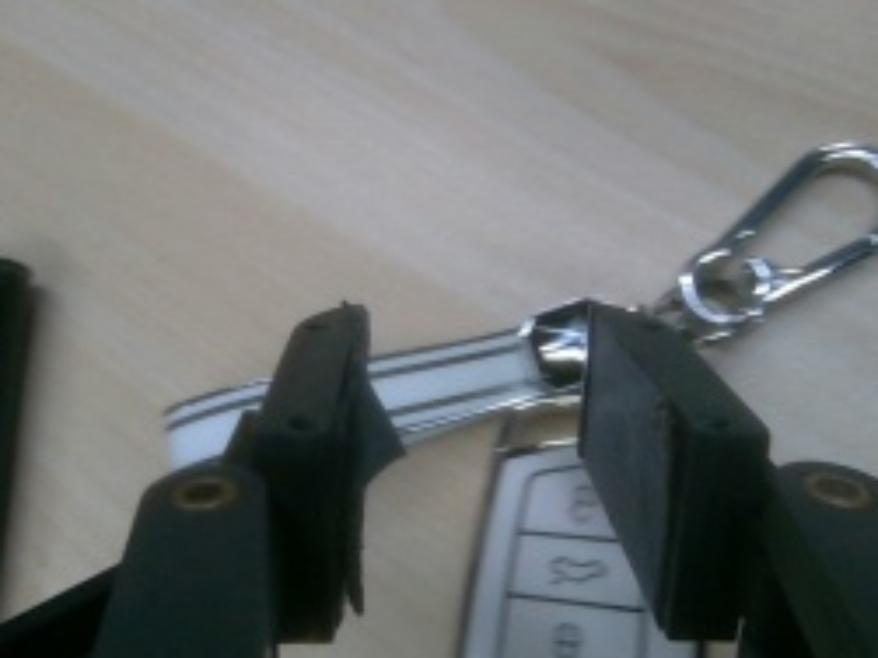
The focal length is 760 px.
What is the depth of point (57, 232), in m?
0.188
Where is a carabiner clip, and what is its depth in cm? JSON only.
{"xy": [736, 285], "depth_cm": 14.4}
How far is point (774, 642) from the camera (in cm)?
6.8
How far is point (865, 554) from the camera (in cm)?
6.1
